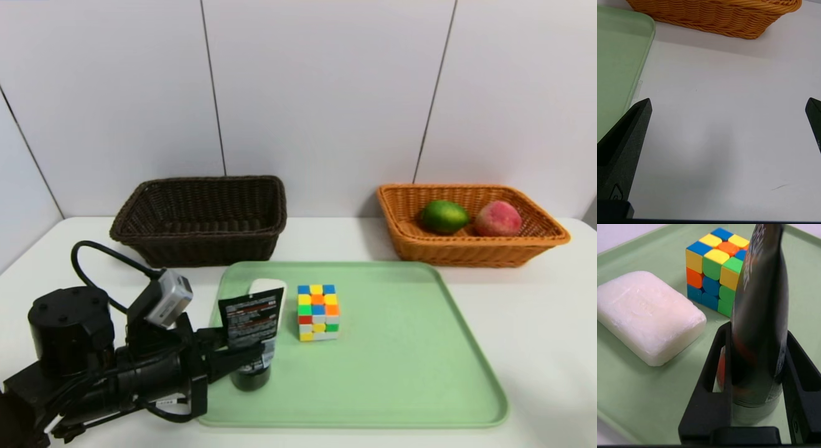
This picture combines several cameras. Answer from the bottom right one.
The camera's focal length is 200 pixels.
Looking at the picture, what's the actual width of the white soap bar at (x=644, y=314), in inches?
around 3 in
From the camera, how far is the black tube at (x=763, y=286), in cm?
around 8 cm
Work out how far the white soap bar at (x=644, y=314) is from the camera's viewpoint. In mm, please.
around 154 mm
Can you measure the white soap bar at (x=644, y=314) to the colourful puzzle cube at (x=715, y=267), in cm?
around 7 cm
